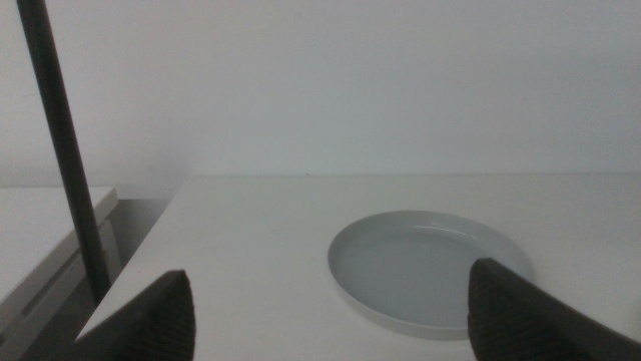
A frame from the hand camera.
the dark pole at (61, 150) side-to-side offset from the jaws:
left by 0.225 m
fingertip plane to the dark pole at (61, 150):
0.276 m
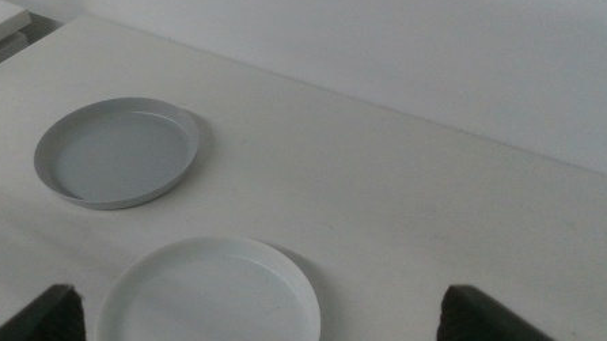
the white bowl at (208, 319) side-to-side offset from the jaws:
left by 0.024 m
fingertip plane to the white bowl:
0.344 m
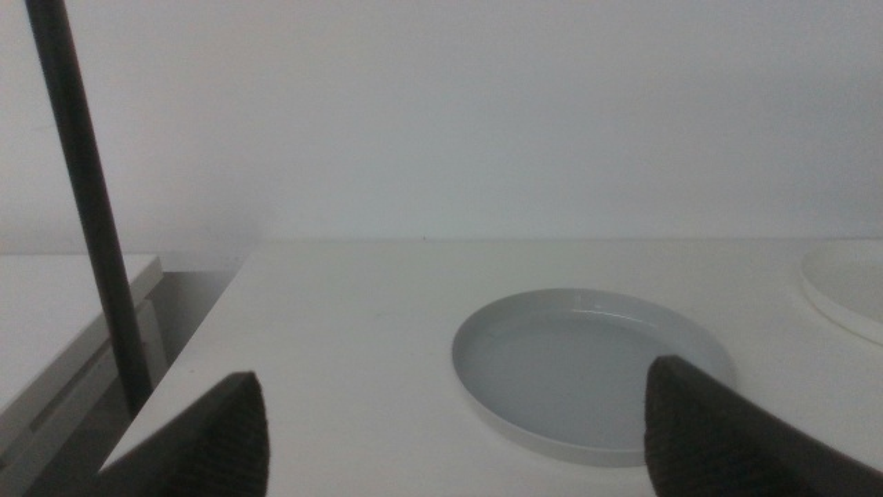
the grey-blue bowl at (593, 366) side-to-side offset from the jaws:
right by 0.101 m
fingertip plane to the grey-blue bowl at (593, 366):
0.268 m
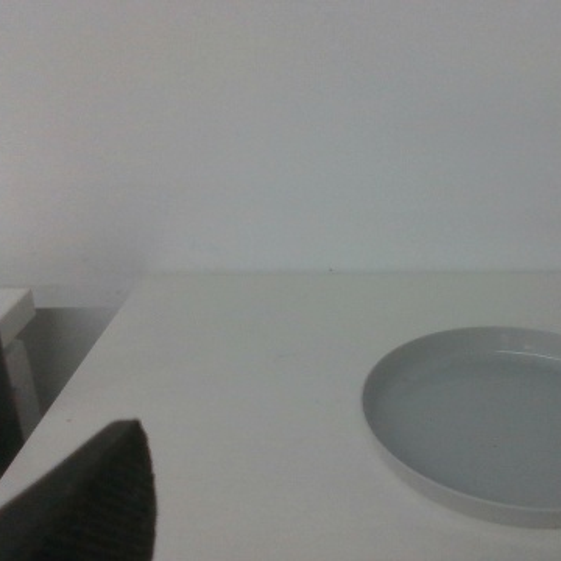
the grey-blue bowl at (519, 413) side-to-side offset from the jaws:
right by 0.099 m
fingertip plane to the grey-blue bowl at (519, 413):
0.268 m
